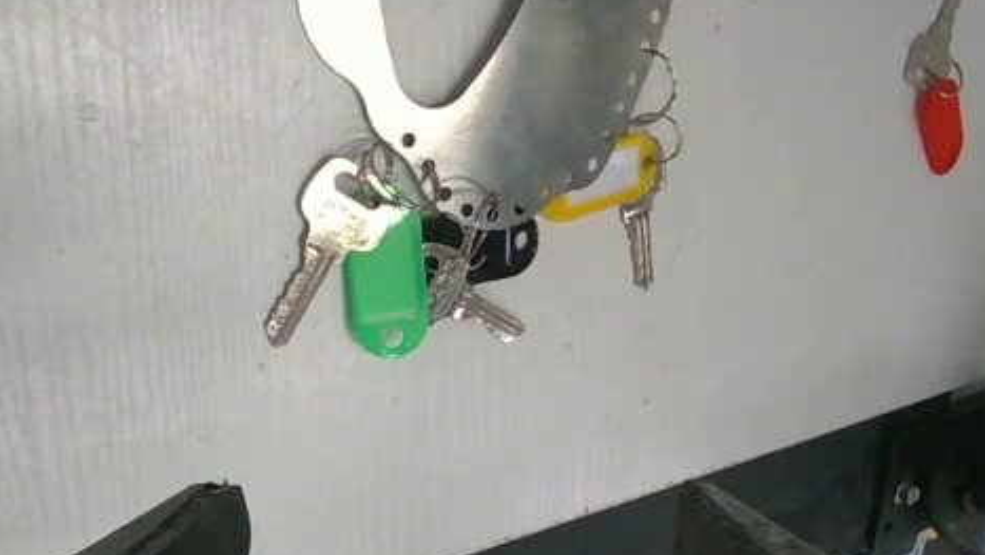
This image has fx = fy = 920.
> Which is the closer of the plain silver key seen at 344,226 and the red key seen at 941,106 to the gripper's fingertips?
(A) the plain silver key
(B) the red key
A
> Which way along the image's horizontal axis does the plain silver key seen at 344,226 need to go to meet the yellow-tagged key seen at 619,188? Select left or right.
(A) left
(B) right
B
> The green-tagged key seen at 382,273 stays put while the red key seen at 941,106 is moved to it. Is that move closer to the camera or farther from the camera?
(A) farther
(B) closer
B
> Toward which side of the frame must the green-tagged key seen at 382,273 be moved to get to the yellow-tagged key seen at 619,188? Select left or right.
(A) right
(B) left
A
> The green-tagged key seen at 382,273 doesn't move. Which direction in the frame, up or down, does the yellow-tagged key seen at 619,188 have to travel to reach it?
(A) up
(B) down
B
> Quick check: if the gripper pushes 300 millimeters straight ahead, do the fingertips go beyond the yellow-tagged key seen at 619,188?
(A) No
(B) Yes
B
